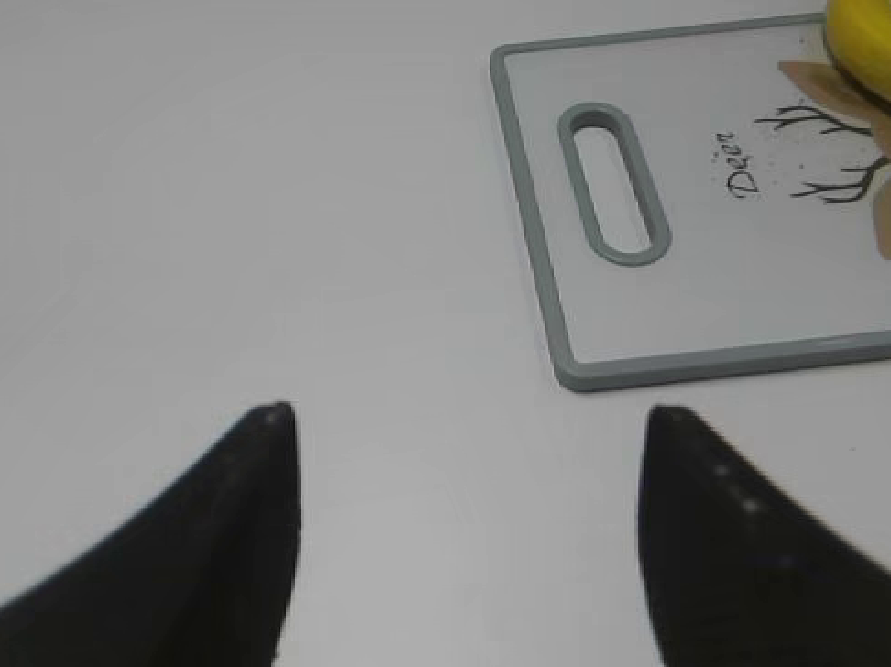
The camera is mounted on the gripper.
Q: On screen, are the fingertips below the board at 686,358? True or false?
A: true
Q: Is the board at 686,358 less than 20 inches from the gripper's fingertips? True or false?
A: true
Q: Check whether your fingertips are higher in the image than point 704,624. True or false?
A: true
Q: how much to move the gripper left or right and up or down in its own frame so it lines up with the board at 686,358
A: 3.8 inches right / 4.4 inches down
